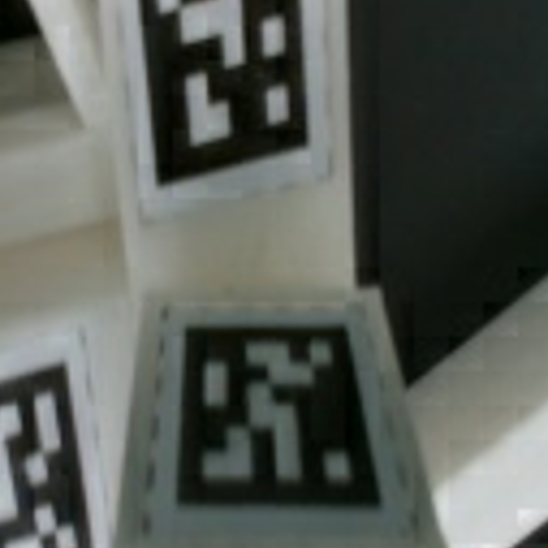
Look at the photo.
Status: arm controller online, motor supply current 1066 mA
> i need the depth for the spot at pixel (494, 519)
About 19.6 centimeters
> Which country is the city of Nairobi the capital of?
Nairobi is the capital of Kenya.
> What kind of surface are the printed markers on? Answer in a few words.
Pale, off-white surfaces
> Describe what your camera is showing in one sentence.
A blurry close-up shows three black-and-white square-patterned markers on pale surfaces, with a large dark area at the upper right.
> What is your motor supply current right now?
My motor supply current is 1066 mA.
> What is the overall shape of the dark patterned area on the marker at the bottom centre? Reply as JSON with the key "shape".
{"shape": "square"}
